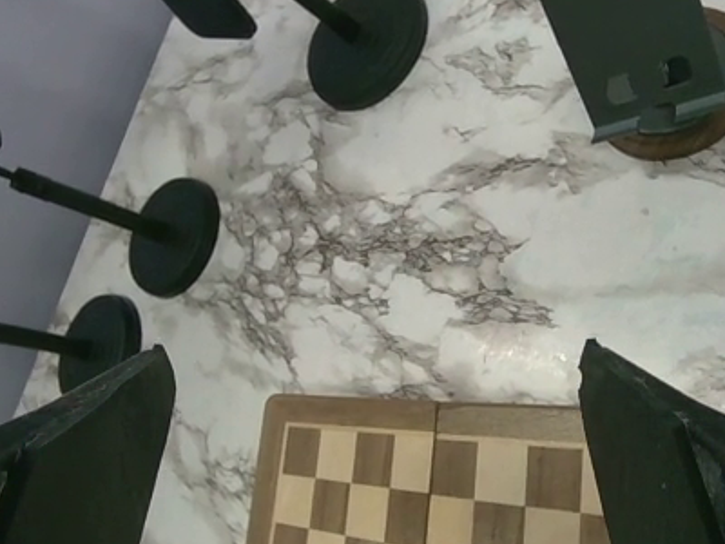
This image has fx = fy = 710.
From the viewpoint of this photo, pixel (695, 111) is 33.8 cm away.
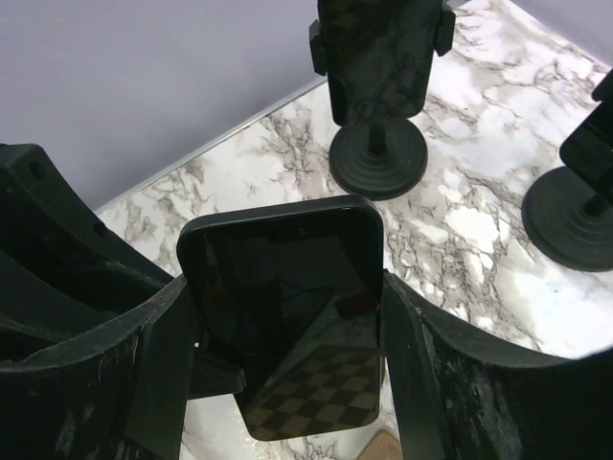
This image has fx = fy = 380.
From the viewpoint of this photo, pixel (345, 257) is 13.0 cm away.
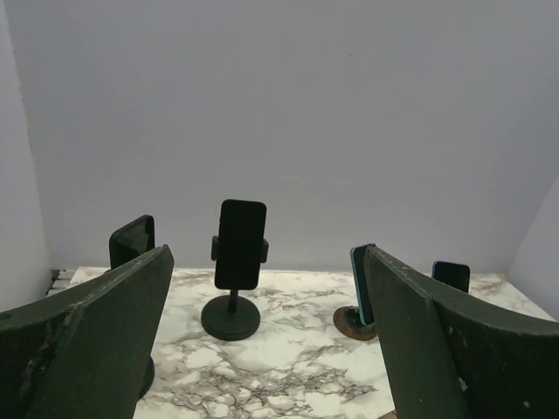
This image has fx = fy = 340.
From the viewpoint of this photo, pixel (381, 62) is 67.5 cm away.
